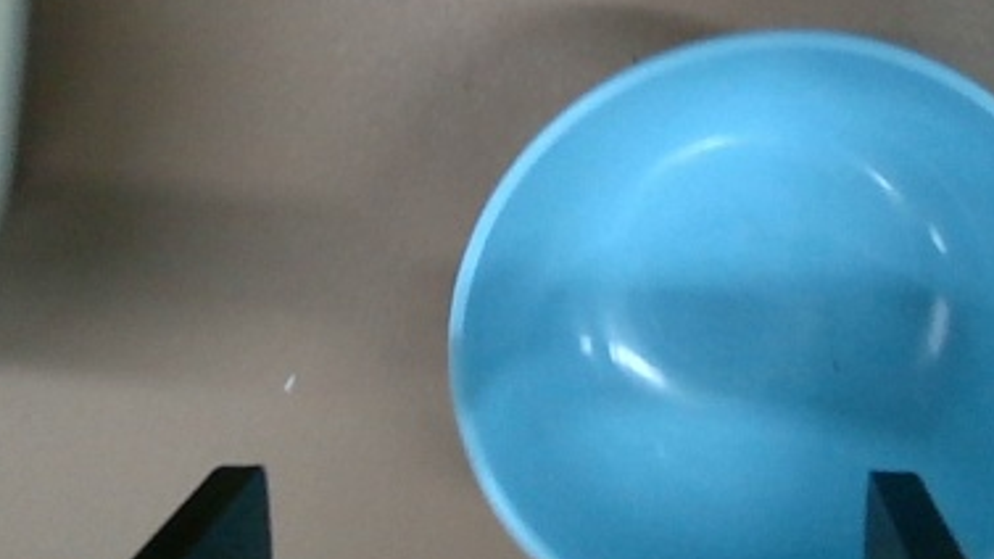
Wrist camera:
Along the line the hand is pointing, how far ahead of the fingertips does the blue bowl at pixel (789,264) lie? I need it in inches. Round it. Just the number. 3
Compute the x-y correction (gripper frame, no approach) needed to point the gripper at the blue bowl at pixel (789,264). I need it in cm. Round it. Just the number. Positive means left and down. [-5, -3]
